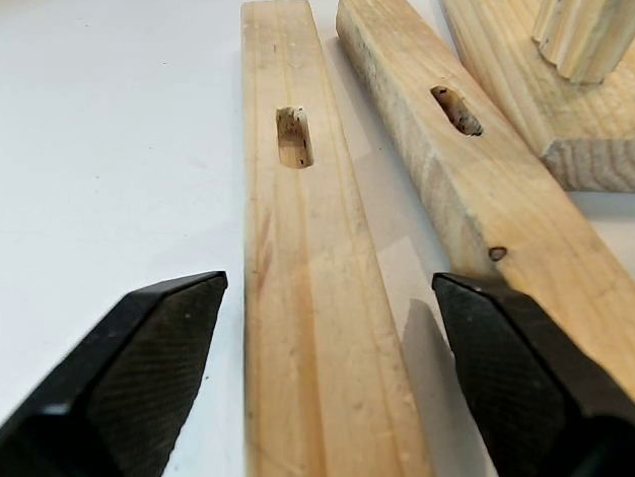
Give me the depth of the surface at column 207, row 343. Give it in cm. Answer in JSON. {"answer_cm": 8.4}
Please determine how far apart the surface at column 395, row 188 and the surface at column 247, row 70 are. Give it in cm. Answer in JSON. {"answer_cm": 8.1}
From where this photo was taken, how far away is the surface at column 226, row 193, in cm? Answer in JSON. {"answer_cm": 12.9}
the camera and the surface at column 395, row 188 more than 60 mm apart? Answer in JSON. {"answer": true}
